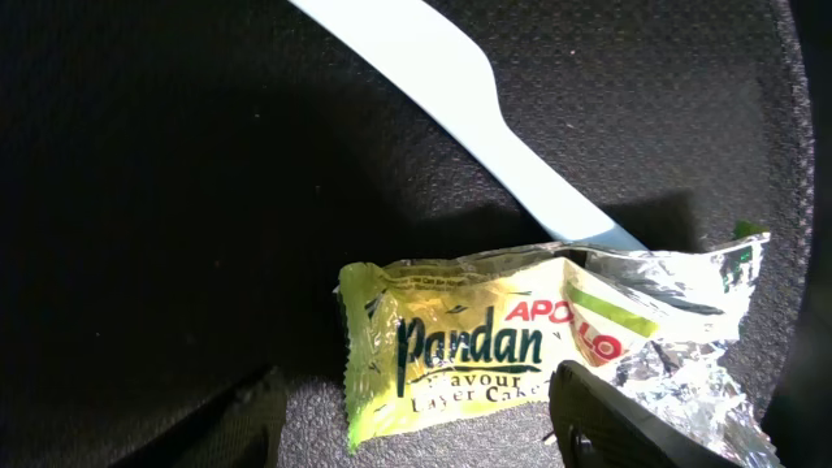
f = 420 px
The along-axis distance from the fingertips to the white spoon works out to 0.052 m.
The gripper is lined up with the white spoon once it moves 0.005 m to the left and 0.071 m up.
